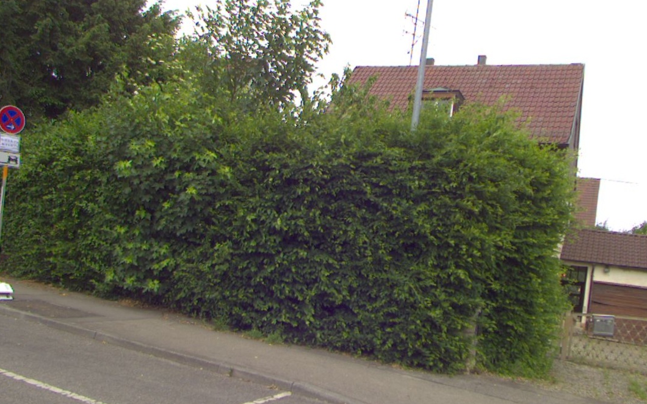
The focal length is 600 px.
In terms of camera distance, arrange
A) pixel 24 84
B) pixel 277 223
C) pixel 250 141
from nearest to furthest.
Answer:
pixel 277 223 < pixel 250 141 < pixel 24 84

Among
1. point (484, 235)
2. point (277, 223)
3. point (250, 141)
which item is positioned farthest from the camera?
point (250, 141)

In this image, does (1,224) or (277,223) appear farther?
(1,224)

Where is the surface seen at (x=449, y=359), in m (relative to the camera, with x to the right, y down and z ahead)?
(1.71, 2.06, 8.03)

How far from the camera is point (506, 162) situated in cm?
840

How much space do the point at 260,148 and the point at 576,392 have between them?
555cm

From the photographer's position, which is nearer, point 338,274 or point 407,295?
point 407,295

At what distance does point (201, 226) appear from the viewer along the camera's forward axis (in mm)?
9501

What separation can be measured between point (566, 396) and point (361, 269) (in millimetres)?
3078

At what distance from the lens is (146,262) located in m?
10.0

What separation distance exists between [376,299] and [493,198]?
2.09 m

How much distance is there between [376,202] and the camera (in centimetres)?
829

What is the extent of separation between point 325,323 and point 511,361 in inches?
115

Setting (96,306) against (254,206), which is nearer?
(254,206)

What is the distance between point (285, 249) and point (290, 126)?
5.85 feet

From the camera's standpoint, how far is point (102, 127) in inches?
484

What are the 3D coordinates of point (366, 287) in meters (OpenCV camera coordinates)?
(0.61, 1.17, 8.44)

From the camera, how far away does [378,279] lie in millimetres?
8336

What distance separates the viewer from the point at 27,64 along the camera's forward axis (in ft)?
47.1

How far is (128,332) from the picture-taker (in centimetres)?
795

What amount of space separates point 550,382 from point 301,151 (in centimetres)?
482

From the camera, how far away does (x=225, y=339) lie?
27.8ft

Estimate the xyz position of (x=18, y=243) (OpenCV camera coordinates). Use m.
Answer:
(-6.28, 0.82, 12.32)
